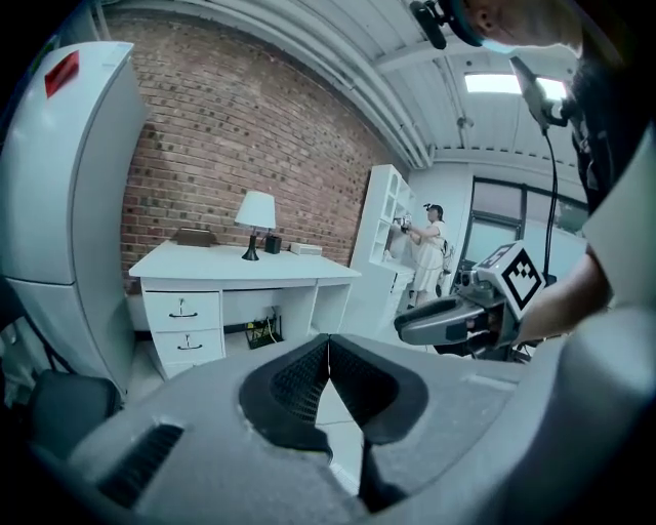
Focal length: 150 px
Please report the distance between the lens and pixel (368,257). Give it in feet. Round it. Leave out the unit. 6
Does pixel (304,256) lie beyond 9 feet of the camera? no
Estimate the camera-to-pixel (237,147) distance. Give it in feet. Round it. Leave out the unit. 3
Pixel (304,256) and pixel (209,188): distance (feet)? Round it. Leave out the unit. 3
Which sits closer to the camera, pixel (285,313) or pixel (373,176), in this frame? pixel (285,313)
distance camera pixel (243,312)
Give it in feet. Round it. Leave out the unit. 4
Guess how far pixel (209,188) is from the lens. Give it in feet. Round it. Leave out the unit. 3
